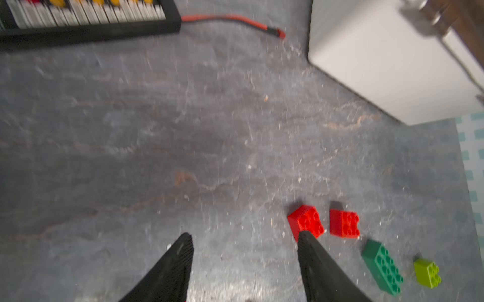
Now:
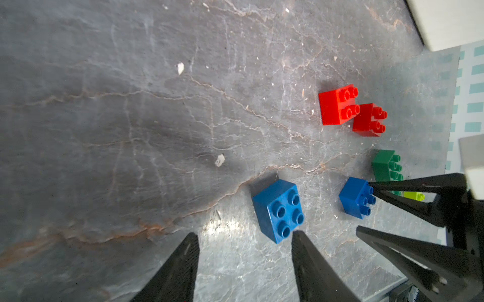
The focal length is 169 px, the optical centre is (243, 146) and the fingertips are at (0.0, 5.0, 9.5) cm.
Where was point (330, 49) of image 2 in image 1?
[293, 175]
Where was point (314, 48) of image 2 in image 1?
[277, 182]
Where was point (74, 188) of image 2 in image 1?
out of view
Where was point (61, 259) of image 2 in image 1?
out of view
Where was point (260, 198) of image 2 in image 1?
out of view
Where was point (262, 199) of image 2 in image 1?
out of view
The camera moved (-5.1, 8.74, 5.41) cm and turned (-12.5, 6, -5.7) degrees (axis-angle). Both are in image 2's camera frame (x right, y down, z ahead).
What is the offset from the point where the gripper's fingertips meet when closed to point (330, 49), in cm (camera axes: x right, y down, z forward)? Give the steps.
Same point in image 1: (293, 175)
Lens distortion: small, but non-square pixels can throw off triangulation
Estimated depth: about 17.8 cm
Right of the camera: about 9.2 cm
Down from the camera: about -9.6 cm
Offset = (right, down, depth) - fingertips = (9.2, -9.6, 17.8) - (0.0, 5.0, 9.5) = (9.2, -14.6, 8.3) cm
Is that point where the fingertips would close? no
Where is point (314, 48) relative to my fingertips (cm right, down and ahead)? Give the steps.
Same point in image 1: (277, 182)
Lens distortion: small, but non-square pixels can throw off triangulation
Estimated depth: about 16.5 cm
Right of the camera: about 6.9 cm
Down from the camera: about -9.0 cm
Offset = (right, down, depth) - fingertips = (6.9, -9.0, 16.5) - (0.0, 5.0, 9.5) = (6.9, -14.0, 7.0) cm
Is that point where the fingertips would close? no
